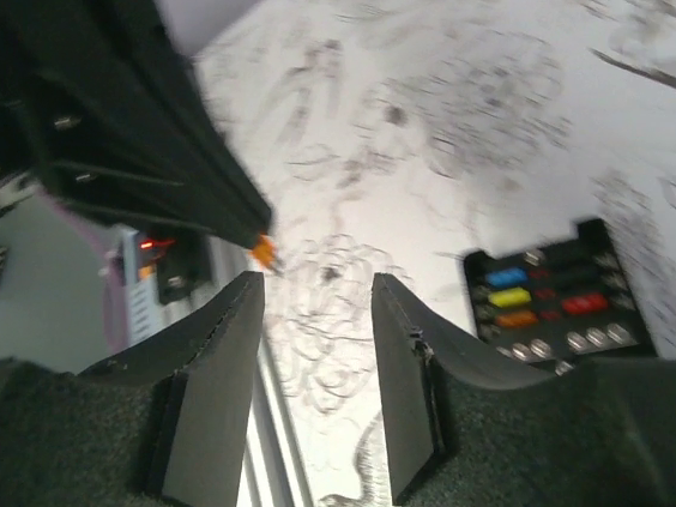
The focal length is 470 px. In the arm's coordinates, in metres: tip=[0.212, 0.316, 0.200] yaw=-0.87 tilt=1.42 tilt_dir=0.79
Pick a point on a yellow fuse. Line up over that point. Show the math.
Yellow fuse: pixel (509, 297)
Going straight down, the gripper lands at: (472, 388)
Error right in the picture ≈ 0.038 m
Error up in the picture ≈ 0.042 m
Picture right, in the arm's axes = (cos(yaw), sin(yaw)) = (cos(-0.87), sin(-0.87)) = (0.645, -0.764)
Picture up, in the arm's axes = (-sin(yaw), cos(yaw)) = (0.764, 0.645)
Move = error right × picture right + error up × picture up = 0.038 × (0.645, -0.764) + 0.042 × (0.764, 0.645) = (0.057, -0.002) m
New position = tip + move = (0.212, 0.316) + (0.057, -0.002) = (0.269, 0.314) m
Distance to move = √(0.057² + (-0.002)²) = 0.057 m
Lined up before moving (within 0.02 m)? 0.057 ≥ 0.02, so no
